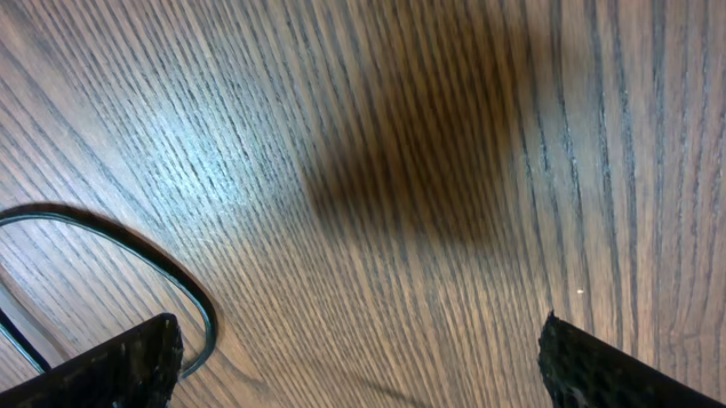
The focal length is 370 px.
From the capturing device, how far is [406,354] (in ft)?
0.51

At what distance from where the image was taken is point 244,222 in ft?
0.44

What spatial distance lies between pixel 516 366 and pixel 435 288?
0.05m

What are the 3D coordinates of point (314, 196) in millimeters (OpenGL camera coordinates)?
(-16, 3, -125)

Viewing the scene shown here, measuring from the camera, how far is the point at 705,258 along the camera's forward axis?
0.390 ft

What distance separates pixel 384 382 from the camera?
163 millimetres

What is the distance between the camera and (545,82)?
0.10 metres

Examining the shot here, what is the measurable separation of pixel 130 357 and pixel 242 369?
0.349 ft

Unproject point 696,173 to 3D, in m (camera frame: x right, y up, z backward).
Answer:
(0.098, 0.009, -0.107)

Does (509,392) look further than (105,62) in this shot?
Yes

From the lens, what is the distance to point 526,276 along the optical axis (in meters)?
0.13

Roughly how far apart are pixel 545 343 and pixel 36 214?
183 mm

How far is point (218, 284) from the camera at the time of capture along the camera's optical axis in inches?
5.86

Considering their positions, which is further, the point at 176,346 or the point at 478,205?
the point at 478,205

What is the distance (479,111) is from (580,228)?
0.05m

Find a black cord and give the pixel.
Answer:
(193, 297)

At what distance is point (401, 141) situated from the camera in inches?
4.46
